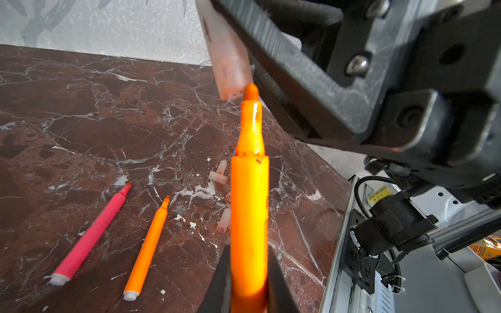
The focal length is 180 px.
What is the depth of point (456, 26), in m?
0.061
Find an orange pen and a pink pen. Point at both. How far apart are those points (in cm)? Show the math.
Orange pen: pixel (249, 161), depth: about 6.1 cm
Pink pen: pixel (72, 262), depth: about 17.7 cm
Difference in the image plane: about 20.4 cm
Depth difference = 17.7 - 6.1 = 11.6 cm
Straight-line distance = sqrt(difference in the image plane^2 + depth difference^2) = sqrt(20.4^2 + 11.6^2) = 23.5 cm
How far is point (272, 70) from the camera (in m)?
0.070
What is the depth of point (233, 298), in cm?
6.3
